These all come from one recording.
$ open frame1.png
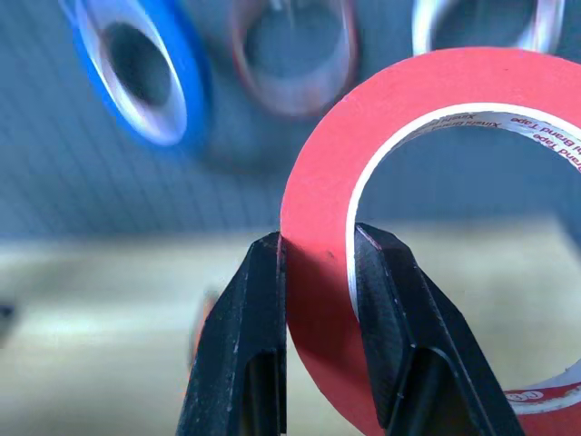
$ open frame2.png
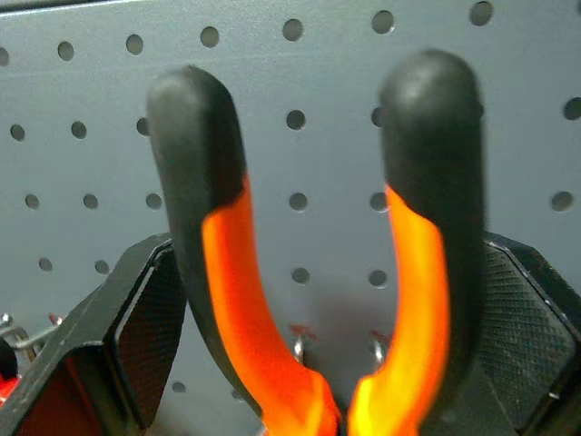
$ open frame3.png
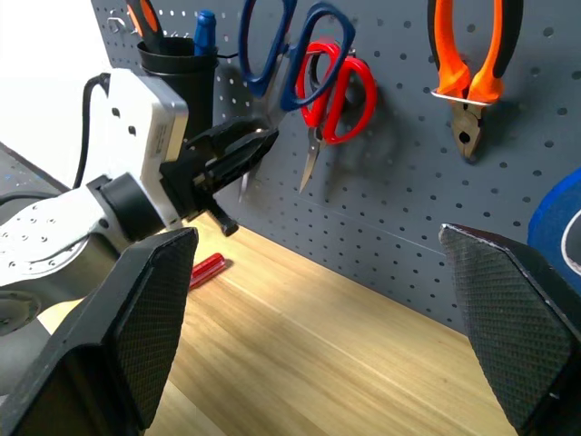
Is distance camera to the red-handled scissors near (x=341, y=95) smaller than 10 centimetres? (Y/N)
N
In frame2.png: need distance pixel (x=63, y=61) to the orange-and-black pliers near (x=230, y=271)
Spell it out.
eleven centimetres
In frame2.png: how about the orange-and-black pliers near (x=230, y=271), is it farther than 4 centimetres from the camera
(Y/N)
Y
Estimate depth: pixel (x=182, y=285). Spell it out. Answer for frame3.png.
nine centimetres
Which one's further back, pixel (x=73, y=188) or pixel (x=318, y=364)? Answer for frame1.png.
pixel (x=73, y=188)
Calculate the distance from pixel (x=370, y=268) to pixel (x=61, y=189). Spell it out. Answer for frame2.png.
twelve centimetres
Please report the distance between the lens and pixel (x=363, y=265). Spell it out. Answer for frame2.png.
twelve centimetres
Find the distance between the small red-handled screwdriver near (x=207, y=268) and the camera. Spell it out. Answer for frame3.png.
fifty centimetres
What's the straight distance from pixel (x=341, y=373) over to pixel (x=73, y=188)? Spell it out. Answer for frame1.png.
thirty-nine centimetres
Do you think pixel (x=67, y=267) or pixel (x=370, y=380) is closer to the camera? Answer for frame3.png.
pixel (x=67, y=267)
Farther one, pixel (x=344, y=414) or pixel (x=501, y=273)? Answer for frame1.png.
pixel (x=501, y=273)
